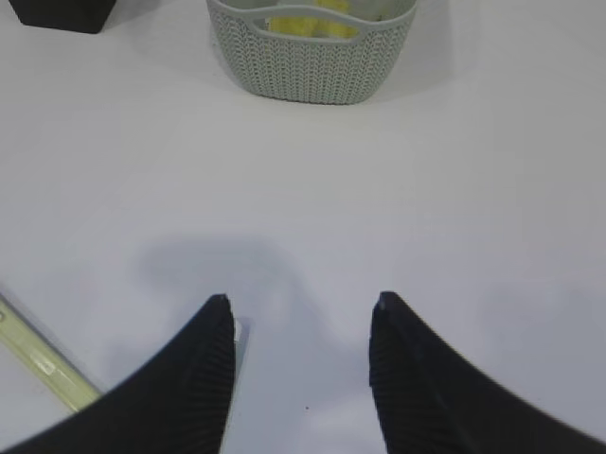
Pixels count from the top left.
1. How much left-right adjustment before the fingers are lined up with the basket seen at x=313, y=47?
That's 1.4 centimetres right.
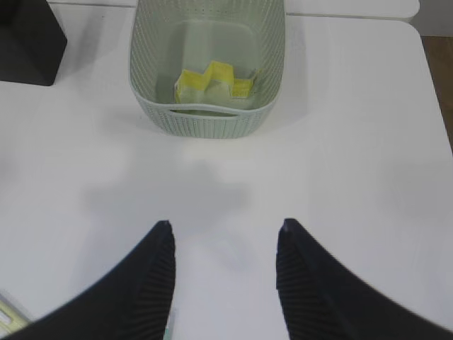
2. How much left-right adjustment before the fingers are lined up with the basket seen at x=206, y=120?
That's 1.4 centimetres left.
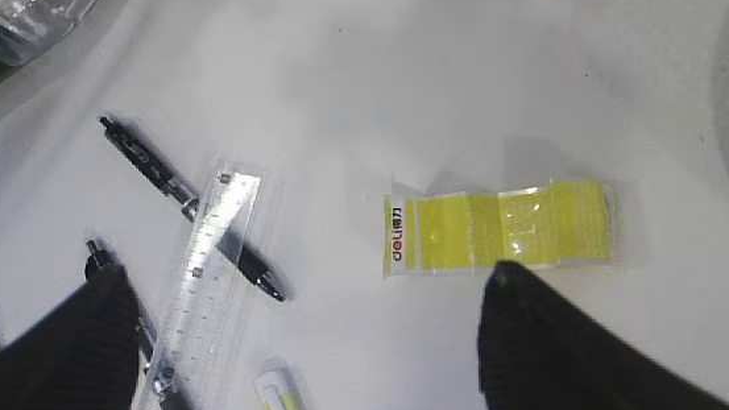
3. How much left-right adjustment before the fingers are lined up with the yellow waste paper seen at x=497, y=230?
That's 9.6 centimetres right.
